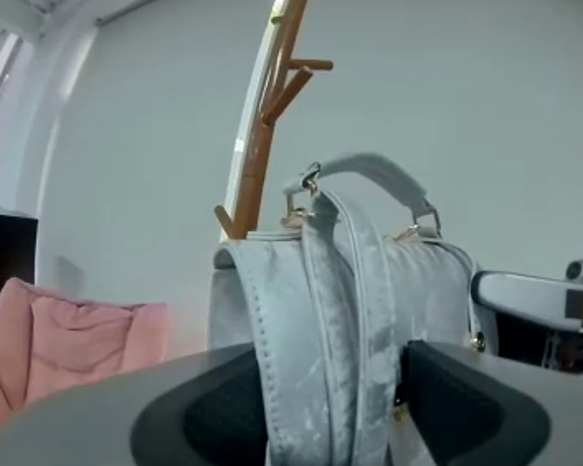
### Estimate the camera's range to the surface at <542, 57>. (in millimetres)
About 529 mm

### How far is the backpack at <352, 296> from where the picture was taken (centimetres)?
About 8.6 cm

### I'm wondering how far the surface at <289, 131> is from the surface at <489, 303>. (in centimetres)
About 84.8 cm

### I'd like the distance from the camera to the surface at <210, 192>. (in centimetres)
About 94.4 cm

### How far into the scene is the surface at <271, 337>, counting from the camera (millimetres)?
About 80 mm

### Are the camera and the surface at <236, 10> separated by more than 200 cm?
No

